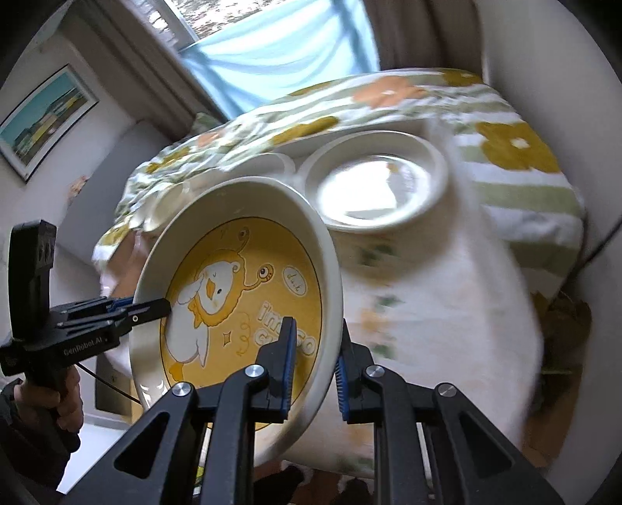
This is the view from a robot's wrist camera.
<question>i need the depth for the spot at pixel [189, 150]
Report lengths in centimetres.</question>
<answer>110.5</answer>
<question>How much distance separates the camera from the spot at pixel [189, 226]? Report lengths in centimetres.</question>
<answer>18.7</answer>
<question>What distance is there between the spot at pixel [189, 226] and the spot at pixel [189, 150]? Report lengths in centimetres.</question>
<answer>124.4</answer>
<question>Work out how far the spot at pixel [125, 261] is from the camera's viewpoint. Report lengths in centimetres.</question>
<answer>41.6</answer>
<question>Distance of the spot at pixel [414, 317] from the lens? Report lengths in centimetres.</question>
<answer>18.4</answer>
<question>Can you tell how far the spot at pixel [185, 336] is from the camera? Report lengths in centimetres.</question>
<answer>17.0</answer>
